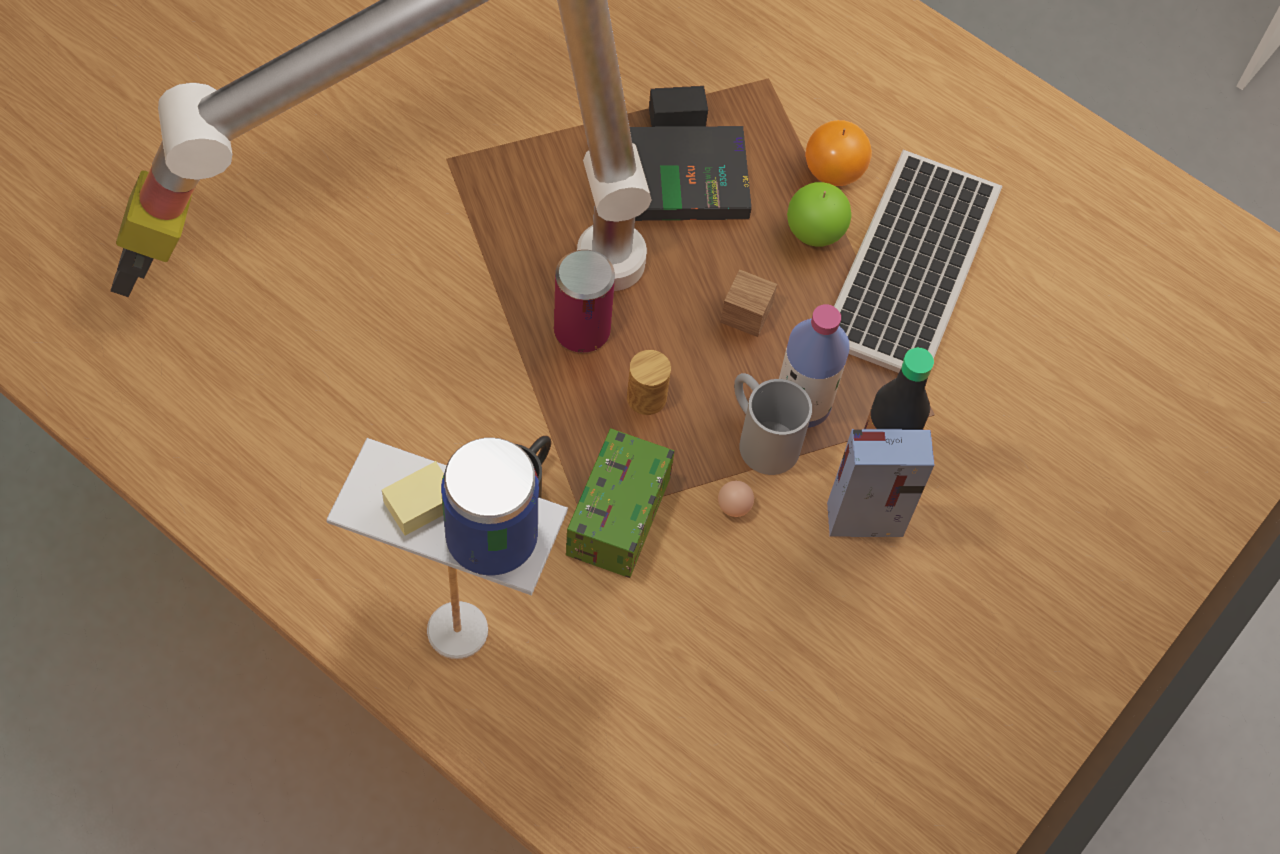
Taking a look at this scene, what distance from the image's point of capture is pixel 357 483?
165.5 centimetres

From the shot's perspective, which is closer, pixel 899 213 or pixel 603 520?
pixel 603 520

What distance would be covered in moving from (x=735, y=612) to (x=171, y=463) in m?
0.640

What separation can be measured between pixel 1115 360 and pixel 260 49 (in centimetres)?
112.0

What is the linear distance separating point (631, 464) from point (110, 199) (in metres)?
0.726

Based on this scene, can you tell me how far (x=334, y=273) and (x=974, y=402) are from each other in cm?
76.1

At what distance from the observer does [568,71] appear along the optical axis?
2.267 meters

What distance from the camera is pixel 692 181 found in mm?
2164

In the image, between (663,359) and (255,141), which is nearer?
(663,359)

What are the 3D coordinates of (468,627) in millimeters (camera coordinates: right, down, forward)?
(-181, 212, 1890)

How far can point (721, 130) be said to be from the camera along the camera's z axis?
220.4cm

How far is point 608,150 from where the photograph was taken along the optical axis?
6.209ft

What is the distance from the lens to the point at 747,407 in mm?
2014

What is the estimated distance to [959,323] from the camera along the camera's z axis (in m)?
2.119

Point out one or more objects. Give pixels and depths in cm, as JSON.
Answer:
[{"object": "ball", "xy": [736, 498], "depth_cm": 194.8}, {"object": "jar", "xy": [490, 506], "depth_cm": 151.9}]

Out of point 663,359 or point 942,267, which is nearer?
point 663,359

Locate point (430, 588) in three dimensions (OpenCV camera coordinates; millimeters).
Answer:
(-224, 173, 1918)

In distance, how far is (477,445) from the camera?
154.6 cm
